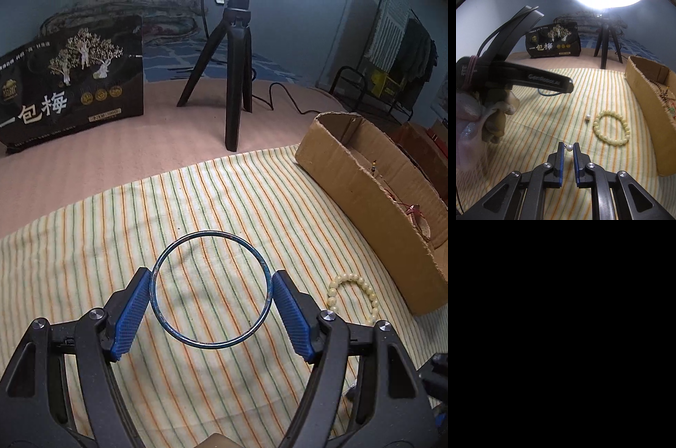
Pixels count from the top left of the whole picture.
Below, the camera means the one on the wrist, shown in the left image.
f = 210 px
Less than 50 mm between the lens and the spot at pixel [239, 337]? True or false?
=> False.
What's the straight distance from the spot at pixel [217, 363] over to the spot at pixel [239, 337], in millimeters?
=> Around 38 mm.
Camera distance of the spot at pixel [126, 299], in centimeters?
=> Around 8.2 cm.
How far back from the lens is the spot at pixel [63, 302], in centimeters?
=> Around 11.3 cm.
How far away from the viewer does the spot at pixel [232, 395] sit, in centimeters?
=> Around 10.5 cm.
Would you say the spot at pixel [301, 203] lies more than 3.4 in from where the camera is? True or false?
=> True.
